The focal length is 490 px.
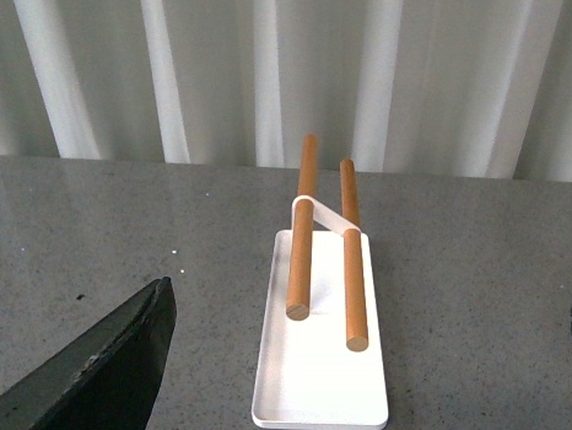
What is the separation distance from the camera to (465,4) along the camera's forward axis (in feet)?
1.97

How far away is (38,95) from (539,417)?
0.75 meters

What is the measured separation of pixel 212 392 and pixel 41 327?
18.4 centimetres

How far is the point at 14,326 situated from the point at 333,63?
48.4cm

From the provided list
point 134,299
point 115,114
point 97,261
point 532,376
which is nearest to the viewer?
point 134,299

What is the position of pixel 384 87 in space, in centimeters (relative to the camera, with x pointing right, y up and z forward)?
(13.3, 17.0, 64.2)

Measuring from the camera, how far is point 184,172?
72.4 centimetres

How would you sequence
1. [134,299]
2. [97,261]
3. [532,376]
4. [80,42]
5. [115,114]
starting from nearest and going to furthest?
[134,299]
[532,376]
[97,261]
[80,42]
[115,114]

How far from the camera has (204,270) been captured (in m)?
0.54

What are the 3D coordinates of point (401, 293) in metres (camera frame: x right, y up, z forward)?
(0.121, -0.081, 0.505)

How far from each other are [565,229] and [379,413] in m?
0.38

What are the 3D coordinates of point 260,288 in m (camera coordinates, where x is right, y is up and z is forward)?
(-0.025, -0.075, 0.513)

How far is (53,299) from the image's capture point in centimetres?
50.5

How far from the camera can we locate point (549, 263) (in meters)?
0.54

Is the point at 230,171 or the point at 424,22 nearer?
the point at 424,22

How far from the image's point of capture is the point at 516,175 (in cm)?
74.6

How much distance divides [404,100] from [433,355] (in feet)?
1.19

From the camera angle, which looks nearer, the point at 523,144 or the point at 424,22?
the point at 424,22

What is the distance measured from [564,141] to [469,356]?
431 mm

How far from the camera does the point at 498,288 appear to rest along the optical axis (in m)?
0.51

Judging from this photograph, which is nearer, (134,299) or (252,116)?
(134,299)

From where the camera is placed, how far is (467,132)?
70.1 cm

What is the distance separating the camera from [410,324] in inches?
18.38
